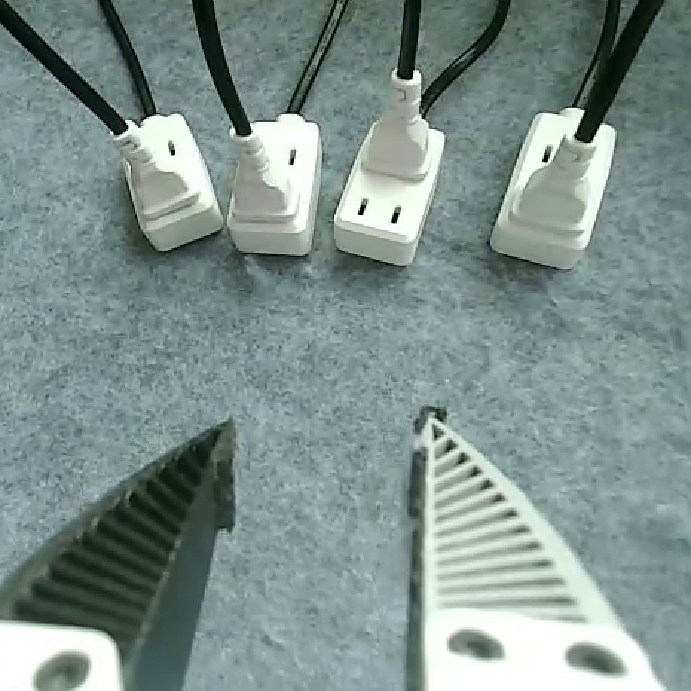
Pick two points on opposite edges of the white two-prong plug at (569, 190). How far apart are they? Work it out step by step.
Physical size ≈ 2.9 cm
Edge pixels: (512, 172), (601, 201)
Size in pixels = √((601 - 512)² + (201 - 172)²) = 94 px
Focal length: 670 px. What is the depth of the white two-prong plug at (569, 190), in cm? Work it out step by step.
Distance = focal length · physical size / size in pixels = 670 · 2.9 / 94 = 20.7 cm
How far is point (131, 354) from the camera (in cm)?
25.6
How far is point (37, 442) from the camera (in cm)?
25.3
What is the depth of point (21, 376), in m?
0.263
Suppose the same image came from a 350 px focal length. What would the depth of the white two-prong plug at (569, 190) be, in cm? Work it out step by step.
Distance = focal length · physical size / size in pixels = 350 · 2.9 / 94 = 10.8 cm
